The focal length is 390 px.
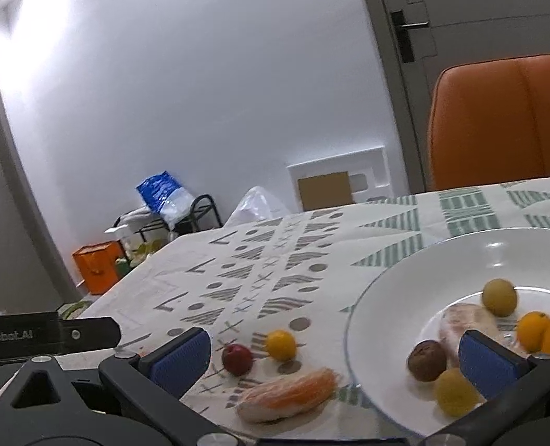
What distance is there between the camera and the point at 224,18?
5.447 ft

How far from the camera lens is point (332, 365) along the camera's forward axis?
25.9cm

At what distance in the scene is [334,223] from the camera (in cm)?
50.0

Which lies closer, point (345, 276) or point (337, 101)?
point (345, 276)

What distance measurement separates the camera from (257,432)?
0.732 feet

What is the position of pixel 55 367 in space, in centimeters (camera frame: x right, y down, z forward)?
(-5.5, 3.4, 7.9)

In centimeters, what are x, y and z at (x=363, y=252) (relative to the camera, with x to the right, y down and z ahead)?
(9.1, 3.1, 39.4)

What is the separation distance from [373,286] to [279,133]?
5.284ft

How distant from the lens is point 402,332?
0.245 meters

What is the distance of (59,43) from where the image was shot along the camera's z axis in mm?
2038

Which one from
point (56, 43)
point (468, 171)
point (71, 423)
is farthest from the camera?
point (56, 43)

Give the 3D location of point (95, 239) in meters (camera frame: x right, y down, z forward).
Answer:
(-1.286, 0.104, 2.566)

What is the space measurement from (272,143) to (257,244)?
138.0cm

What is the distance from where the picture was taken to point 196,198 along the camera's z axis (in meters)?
2.100

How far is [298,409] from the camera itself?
8.80 inches

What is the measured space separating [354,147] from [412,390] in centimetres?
159.4

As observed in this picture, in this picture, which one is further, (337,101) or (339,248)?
(337,101)

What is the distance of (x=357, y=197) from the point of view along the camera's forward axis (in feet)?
5.749

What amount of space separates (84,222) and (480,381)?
2.839 m

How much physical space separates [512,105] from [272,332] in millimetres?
641

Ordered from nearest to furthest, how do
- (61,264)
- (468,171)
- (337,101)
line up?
(468,171) < (337,101) < (61,264)

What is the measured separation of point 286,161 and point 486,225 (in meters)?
1.533

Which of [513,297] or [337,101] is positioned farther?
[337,101]
